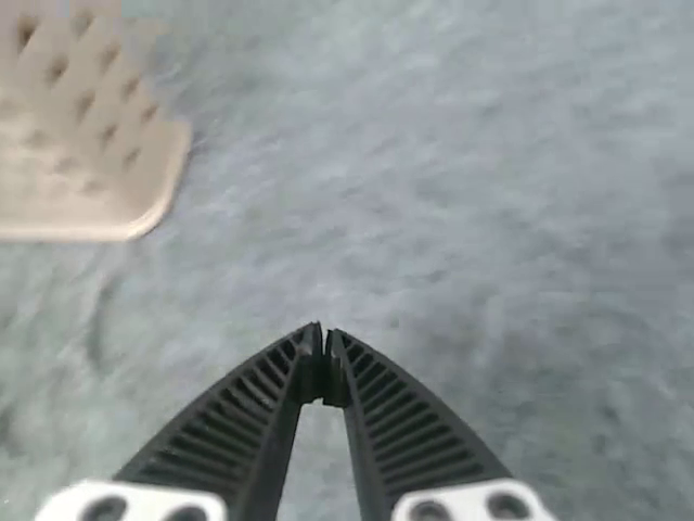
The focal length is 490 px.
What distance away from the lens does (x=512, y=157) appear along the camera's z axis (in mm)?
213

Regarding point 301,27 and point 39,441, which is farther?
point 301,27

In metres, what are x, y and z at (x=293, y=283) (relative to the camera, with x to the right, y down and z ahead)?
(-0.028, 0.009, 0.206)

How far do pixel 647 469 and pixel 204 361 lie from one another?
0.160 meters

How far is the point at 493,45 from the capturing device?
246mm

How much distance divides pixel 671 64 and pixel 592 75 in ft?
0.112

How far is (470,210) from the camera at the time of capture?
0.675ft

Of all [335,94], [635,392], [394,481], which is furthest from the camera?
[335,94]

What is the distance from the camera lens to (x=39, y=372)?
0.208 metres

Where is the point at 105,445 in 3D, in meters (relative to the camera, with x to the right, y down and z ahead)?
(-0.097, 0.070, 0.188)

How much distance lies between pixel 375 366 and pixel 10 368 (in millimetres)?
186

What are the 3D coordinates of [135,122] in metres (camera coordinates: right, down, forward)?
(-0.099, -0.062, 0.218)

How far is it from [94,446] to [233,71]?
200 millimetres

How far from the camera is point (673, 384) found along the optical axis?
162 millimetres

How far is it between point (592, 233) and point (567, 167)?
0.033m

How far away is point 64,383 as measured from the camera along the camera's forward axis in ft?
0.665

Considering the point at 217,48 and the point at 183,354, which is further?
the point at 217,48

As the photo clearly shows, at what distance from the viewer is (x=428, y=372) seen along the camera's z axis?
0.179 m

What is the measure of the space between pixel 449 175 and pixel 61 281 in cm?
18.5

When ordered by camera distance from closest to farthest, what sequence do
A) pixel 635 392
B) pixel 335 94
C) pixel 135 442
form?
pixel 635 392 < pixel 135 442 < pixel 335 94

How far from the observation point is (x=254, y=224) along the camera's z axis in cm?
22.3

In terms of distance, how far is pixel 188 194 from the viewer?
0.238 metres

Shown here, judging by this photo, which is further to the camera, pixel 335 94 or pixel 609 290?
pixel 335 94
